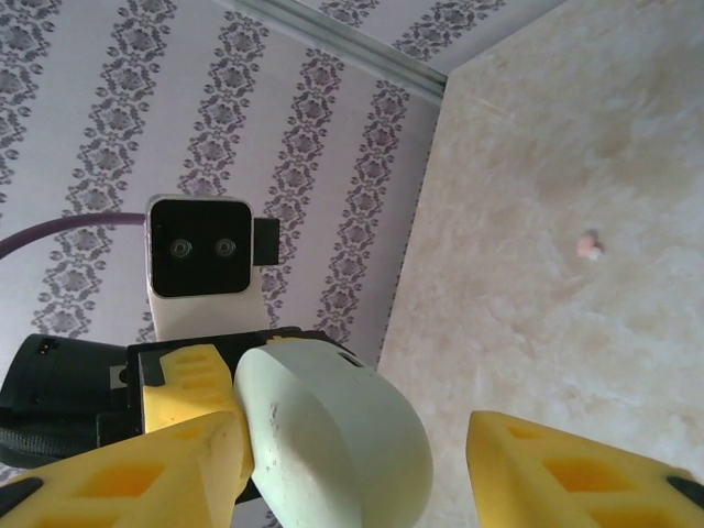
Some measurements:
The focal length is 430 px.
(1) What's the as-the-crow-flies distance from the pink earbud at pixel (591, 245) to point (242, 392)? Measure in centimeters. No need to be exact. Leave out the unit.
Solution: 38
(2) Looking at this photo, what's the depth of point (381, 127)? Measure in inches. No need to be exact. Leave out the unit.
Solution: 31
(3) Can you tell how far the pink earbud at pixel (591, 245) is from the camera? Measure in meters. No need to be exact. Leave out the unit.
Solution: 0.39
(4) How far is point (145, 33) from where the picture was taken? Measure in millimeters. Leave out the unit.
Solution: 630
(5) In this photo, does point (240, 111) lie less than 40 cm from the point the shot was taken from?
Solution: nope
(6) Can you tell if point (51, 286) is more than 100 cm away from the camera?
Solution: nope
